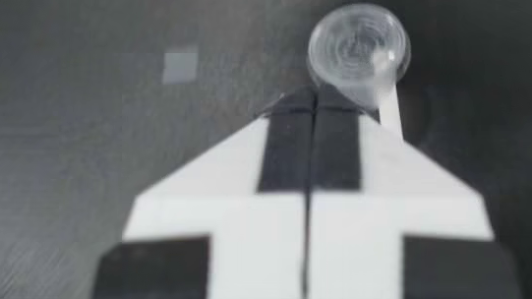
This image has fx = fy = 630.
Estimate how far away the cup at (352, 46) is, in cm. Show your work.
Physical span ≈ 4.6 cm
Edge pixels: (315, 27), (404, 74)
Apparent span = √((404 − 315)² + (74 − 27)²) = 101 px
Depth = focal length × physical span / apparent span = 630 × 4.6 / 101 = 28.7 cm
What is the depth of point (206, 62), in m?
0.335
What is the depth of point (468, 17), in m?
0.320
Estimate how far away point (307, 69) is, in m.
0.319
